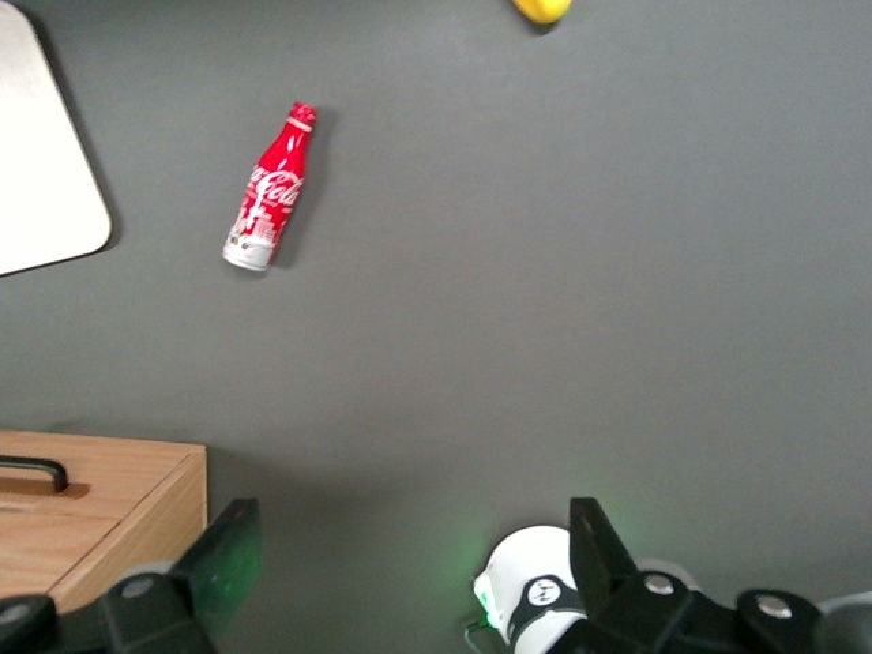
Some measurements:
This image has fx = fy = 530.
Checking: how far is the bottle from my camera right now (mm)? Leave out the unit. 565
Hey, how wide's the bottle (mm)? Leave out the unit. 51
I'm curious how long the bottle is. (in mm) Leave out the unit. 191
